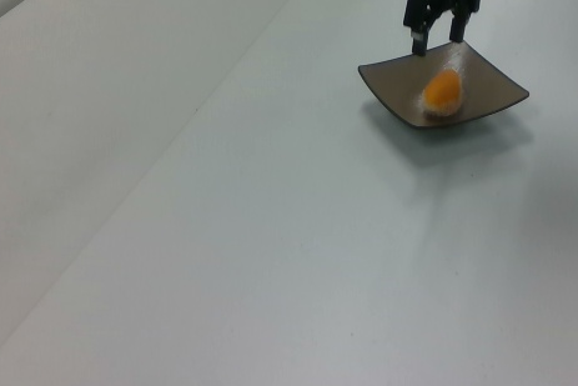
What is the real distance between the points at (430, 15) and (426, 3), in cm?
3.0
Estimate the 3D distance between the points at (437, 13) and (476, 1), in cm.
10.3
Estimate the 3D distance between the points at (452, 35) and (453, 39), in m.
0.006
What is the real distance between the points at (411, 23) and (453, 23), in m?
0.120
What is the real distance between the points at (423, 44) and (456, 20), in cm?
9.5
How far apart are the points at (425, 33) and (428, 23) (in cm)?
1.7
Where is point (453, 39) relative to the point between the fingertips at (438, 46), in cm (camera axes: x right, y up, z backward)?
2.8, 1.5, -2.9
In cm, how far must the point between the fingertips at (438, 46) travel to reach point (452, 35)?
4.4
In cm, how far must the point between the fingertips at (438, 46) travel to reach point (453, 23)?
5.1
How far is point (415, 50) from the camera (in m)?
1.112
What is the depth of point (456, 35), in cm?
117.1
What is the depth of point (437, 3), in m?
1.087
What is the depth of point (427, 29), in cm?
108.7
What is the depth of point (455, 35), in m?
1.173
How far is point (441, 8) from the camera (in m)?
1.084
